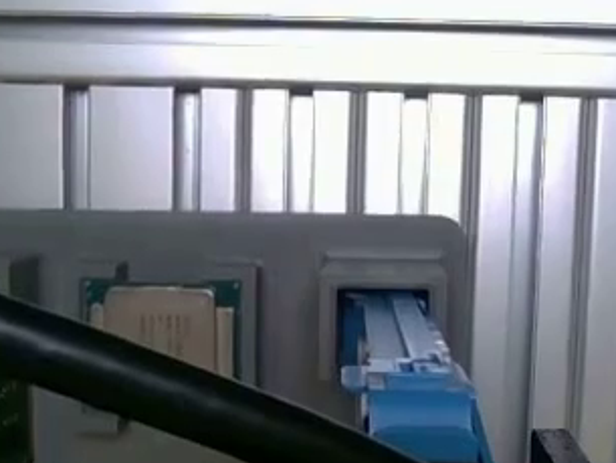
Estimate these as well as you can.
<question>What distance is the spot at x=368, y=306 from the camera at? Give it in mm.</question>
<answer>226 mm.</answer>
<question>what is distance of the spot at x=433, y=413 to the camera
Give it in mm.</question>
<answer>117 mm.</answer>
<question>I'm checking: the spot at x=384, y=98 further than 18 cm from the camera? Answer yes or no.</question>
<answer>Yes.</answer>
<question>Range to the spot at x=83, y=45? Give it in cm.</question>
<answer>28.5 cm.</answer>
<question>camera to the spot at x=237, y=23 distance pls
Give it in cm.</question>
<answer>28.1 cm.</answer>
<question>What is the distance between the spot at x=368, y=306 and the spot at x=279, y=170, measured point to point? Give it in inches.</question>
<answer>2.9 in.</answer>
